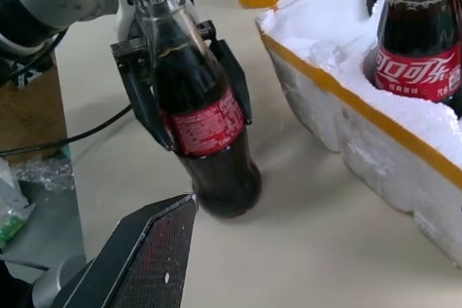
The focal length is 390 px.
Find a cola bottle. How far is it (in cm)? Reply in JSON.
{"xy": [199, 108], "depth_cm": 23.3}
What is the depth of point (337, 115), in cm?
26.0
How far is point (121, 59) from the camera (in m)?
0.230
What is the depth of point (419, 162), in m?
0.200
